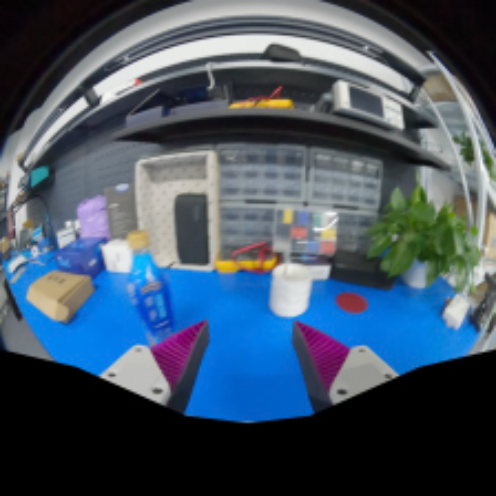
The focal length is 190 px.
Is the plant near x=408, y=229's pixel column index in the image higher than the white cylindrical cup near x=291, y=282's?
Yes
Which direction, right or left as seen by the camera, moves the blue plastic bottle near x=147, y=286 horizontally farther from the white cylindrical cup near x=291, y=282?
Left
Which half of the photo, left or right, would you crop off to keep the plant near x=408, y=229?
Left
